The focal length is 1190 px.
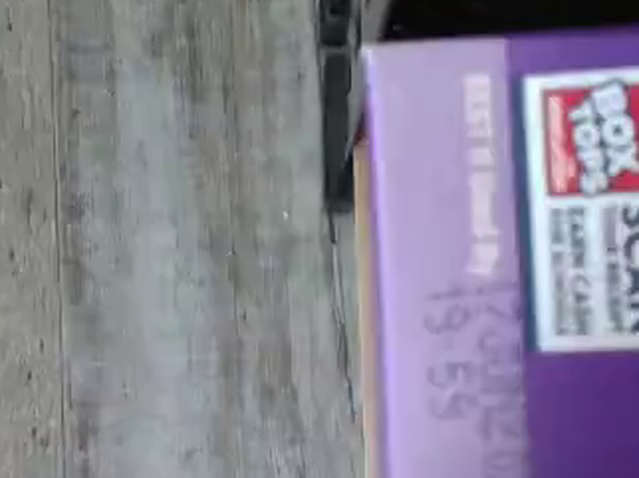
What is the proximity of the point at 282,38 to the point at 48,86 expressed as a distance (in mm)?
77

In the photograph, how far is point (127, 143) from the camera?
0.382 m

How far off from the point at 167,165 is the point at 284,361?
0.240 feet

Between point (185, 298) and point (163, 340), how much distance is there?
0.58 inches

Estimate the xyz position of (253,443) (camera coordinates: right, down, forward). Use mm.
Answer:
(-21, 64, 372)

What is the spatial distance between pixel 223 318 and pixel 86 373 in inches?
1.82

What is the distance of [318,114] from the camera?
1.270 ft

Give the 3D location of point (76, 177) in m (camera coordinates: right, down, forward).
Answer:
(-0.077, -0.020, 0.380)

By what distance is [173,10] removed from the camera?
0.389m

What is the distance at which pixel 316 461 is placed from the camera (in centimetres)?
37.2

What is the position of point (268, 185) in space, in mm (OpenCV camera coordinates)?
(-16, -17, 383)

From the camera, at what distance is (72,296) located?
0.375m

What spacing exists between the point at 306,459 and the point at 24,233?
0.114m

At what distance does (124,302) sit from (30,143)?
5.9 cm

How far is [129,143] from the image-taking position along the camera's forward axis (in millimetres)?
382

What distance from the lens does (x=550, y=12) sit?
0.910 ft

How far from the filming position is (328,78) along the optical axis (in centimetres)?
38.0

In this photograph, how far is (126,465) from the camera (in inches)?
14.53
